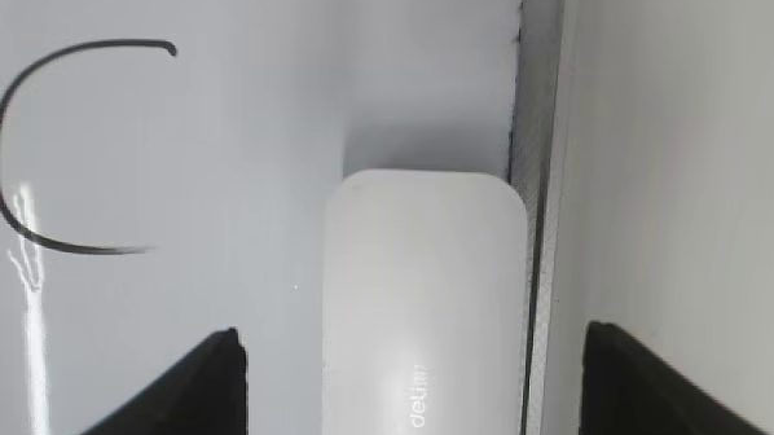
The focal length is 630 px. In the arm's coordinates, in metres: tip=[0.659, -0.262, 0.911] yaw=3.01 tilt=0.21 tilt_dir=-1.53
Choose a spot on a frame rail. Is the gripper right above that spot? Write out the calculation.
Frame rail: pixel (537, 210)
Spot straight below the gripper: (415, 252)
Gap right in the picture ~ 0.043 m
Gap up in the picture ~ 0.012 m
Picture right, in the arm's axes = (cos(yaw), sin(yaw)) = (cos(3.01), sin(3.01)) = (-0.991, 0.131)
Picture up, in the arm's axes = (-sin(yaw), cos(yaw)) = (-0.131, -0.991)
Move = gap right * picture right + gap up * picture up = 0.043 * (-0.991, 0.131) + 0.012 * (-0.131, -0.991) = (-0.044, -0.006) m
Target = tip + move = (0.659, -0.262) + (-0.044, -0.006) = (0.615, -0.268) m
Distance to move = sqrt((-0.044)**2 + (-0.006)**2) = 0.044 m
Lined up (within 0.02 m)? 0.044 >= 0.02, so no
